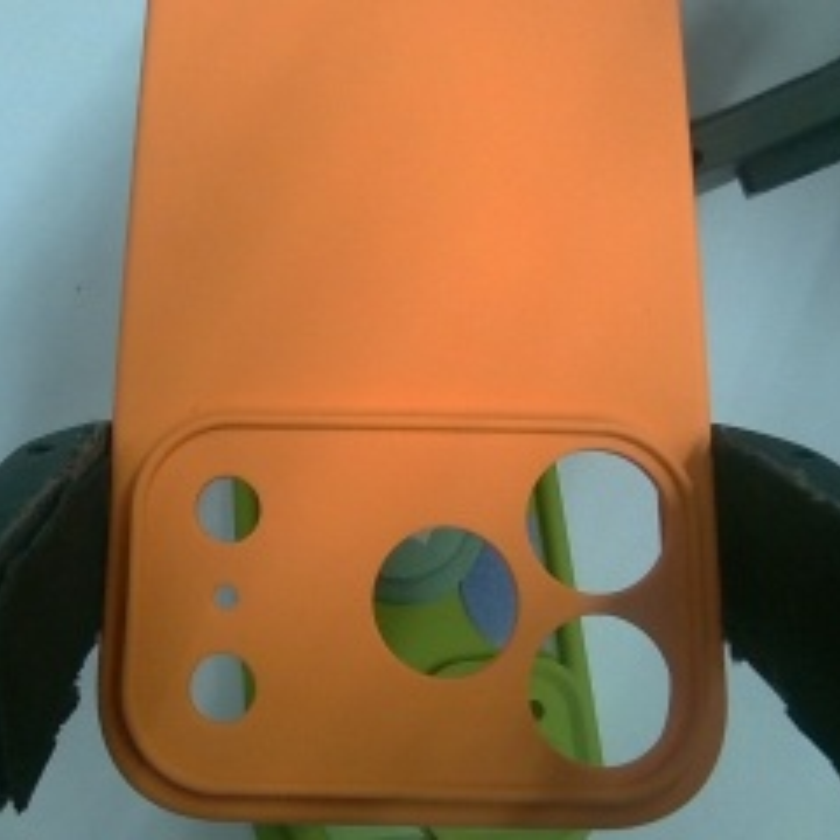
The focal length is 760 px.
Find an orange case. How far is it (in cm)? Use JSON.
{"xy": [414, 288], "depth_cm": 8.7}
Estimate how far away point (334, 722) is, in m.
0.082
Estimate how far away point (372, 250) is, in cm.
8.8
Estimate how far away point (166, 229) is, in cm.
8.9
